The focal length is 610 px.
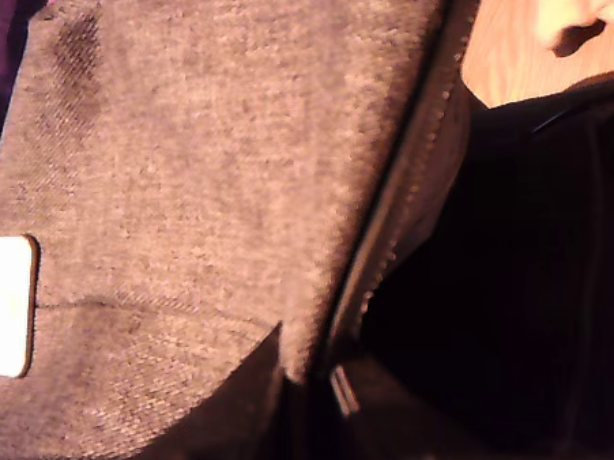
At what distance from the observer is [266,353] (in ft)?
0.371

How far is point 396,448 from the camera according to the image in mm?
82

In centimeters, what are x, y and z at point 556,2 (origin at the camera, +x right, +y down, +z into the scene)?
(15.7, -14.4, 39.0)

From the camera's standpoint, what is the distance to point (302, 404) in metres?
0.106

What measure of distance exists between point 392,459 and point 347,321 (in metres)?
0.034

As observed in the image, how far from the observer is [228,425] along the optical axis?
0.289ft

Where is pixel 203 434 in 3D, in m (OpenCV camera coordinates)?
(-0.014, 0.028, 0.086)

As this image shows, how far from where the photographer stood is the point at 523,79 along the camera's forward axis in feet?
1.367

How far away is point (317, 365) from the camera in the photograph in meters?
0.108

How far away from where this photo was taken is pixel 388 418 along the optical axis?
0.090m

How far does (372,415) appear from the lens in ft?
0.297

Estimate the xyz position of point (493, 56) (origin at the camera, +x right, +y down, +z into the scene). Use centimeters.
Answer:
(13.5, -12.6, 44.8)

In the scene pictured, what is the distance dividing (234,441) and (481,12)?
46.0 centimetres

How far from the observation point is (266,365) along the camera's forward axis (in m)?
0.108
